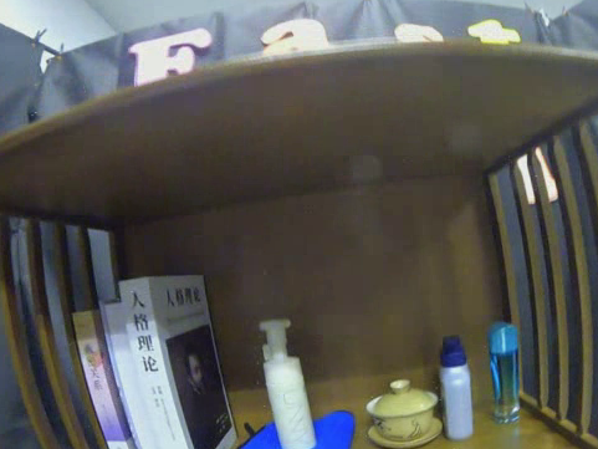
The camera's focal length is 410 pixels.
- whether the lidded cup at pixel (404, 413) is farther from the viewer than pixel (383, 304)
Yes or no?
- No
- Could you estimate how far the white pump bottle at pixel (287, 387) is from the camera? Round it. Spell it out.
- Forty-one centimetres
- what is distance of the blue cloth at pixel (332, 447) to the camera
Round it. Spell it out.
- Thirty-eight centimetres
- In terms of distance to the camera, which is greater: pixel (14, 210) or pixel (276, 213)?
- Pixel (276, 213)
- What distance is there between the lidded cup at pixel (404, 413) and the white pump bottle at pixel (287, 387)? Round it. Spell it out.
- Thirteen centimetres
